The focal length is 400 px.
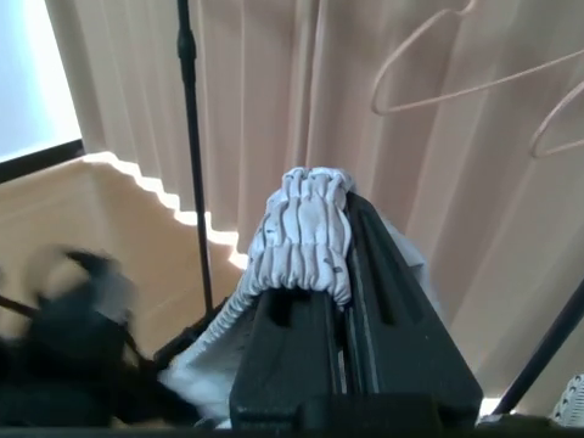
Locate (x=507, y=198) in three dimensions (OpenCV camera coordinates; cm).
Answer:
(41.6, -3.8, 75.3)

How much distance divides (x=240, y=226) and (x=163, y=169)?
372mm

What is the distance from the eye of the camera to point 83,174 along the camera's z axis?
5.623ft

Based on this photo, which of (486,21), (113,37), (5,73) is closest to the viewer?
(486,21)

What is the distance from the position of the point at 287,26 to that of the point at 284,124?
0.23 metres

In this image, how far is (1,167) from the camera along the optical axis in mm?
1794

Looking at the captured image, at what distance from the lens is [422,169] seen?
83.3 cm

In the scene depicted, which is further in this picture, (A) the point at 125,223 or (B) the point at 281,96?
(A) the point at 125,223

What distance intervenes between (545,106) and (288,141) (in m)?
0.57

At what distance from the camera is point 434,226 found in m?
0.88

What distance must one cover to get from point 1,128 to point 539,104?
2053 millimetres

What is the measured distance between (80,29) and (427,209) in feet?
4.20

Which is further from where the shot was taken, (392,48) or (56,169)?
(56,169)

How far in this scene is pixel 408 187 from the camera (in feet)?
2.87

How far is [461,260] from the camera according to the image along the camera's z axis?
2.883 feet

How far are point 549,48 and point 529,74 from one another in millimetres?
46

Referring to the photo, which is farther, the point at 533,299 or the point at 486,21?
the point at 533,299

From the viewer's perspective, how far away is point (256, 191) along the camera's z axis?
1189mm

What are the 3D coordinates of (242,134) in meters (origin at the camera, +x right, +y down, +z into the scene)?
(-0.136, -0.233, 1.101)

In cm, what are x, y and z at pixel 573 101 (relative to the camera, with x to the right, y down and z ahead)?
(45.1, -18.8, 62.0)

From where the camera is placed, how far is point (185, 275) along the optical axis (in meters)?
1.31

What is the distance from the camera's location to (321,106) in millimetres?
916

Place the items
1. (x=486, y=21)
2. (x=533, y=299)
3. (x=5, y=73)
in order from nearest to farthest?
(x=486, y=21) < (x=533, y=299) < (x=5, y=73)
